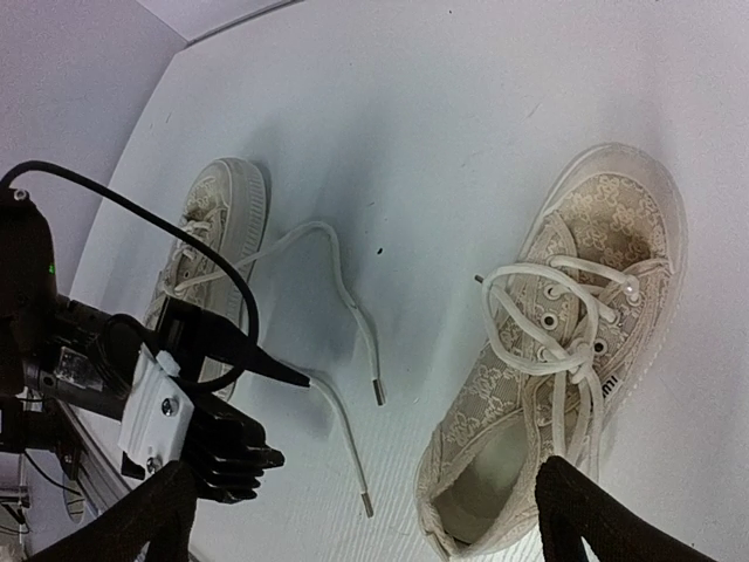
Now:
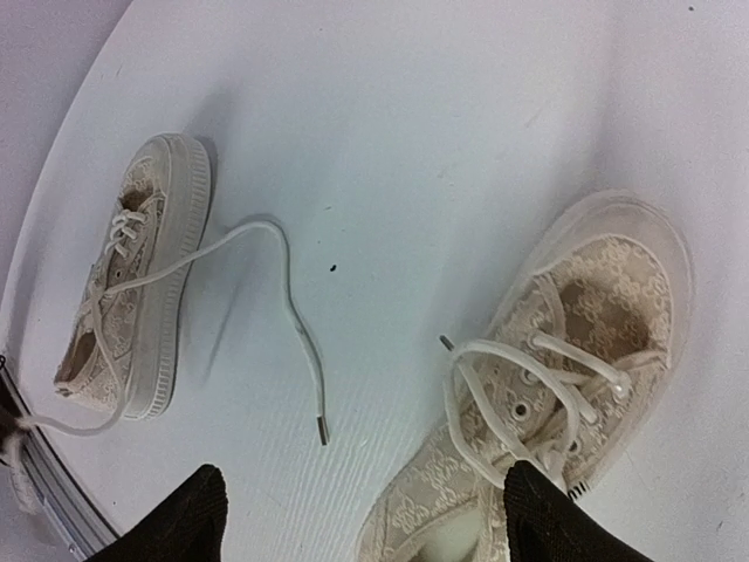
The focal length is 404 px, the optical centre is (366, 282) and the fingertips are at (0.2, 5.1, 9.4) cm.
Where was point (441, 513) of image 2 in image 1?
[491, 422]
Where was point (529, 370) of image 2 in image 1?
[550, 281]
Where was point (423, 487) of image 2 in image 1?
[472, 400]
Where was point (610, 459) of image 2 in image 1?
[637, 360]
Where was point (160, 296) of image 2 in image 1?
[225, 292]
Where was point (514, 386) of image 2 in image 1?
[540, 302]
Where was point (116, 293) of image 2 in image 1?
[185, 288]
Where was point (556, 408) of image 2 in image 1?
[579, 317]
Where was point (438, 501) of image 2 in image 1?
[487, 411]
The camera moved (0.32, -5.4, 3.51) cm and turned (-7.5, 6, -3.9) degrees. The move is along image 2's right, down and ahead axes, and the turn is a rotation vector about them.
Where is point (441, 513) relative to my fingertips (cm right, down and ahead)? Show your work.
In image 1: (491, 422)
Lens distortion: too large to triangulate
Depth by eye ≈ 15.2 cm
Right of the camera ≈ 3.2 cm
Down from the camera ≈ 9.9 cm
Offset = (right, down, depth) - fingertips = (3.2, 9.9, 15.2) - (0.2, 5.1, 9.4) = (3.0, 4.8, 5.8) cm
Between the fingers? no
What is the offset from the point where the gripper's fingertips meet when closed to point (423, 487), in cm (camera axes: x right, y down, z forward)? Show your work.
In image 1: (472, 400)
Lens distortion: too large to triangulate
Depth by eye ≈ 15.8 cm
Right of the camera ≈ 2.5 cm
Down from the camera ≈ 8.9 cm
Offset = (right, down, depth) - fingertips = (2.5, 8.9, 15.8) - (0.2, 5.1, 9.4) = (2.3, 3.8, 6.4) cm
Between the fingers? no
